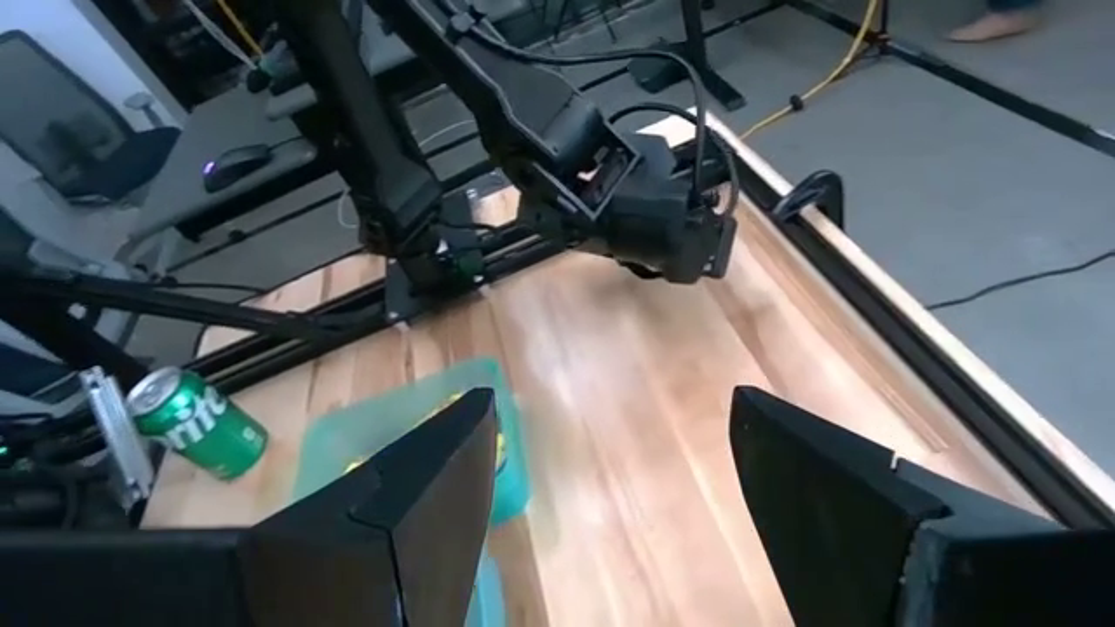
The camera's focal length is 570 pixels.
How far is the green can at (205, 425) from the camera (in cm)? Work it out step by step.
Physical size: about 13.0 cm
Opposite edges: (137, 385), (260, 457)
Size in pixels = sqrt((260 - 137)^2 + (457 - 385)^2) = 143 px
Distance from the camera = focal length * physical size / size in pixels = 570 * 13.0 / 143 = 51.8 cm
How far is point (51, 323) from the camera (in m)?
0.565
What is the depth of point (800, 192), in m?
0.553
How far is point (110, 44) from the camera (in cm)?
281.4
